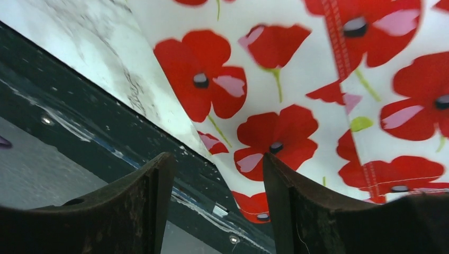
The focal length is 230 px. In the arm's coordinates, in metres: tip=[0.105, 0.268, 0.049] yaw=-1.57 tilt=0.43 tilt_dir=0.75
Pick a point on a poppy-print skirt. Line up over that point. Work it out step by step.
Poppy-print skirt: at (307, 79)
Where the gripper would land: (228, 138)
Gap right in the image ≈ 0.047 m
Gap up in the image ≈ 0.049 m
Image right, in the arm's axes = (cos(yaw), sin(yaw)) = (cos(-1.57), sin(-1.57)) = (0.001, -1.000)
Image up, in the arm's axes = (-sin(yaw), cos(yaw)) = (1.000, 0.001)
Move = gap right × image right + gap up × image up = 0.047 × (0.001, -1.000) + 0.049 × (1.000, 0.001) = (0.049, -0.047) m
Target = tip + move = (0.105, 0.268) + (0.049, -0.047) = (0.154, 0.221) m
Distance to move = √(0.049² + (-0.047)²) = 0.068 m
Lined up already (within 0.02 m)? 0.068 ≥ 0.02, so no
